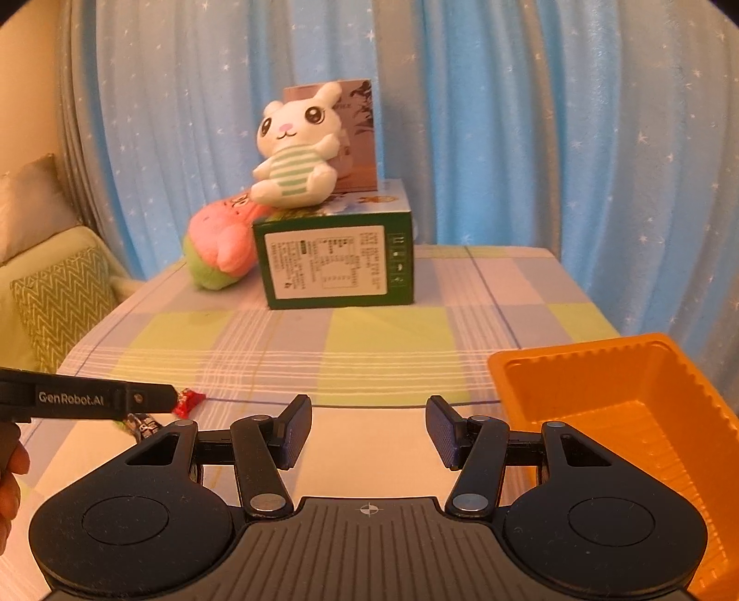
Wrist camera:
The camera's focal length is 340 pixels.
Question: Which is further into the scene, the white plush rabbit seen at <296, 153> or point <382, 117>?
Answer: point <382, 117>

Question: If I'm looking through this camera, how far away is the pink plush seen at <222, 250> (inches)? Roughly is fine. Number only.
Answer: 19

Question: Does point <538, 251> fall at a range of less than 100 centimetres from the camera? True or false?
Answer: True

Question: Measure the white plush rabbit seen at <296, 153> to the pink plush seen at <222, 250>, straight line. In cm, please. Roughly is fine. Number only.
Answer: 18

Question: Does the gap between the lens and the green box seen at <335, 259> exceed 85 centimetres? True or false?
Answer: False

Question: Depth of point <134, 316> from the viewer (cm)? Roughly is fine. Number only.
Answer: 50

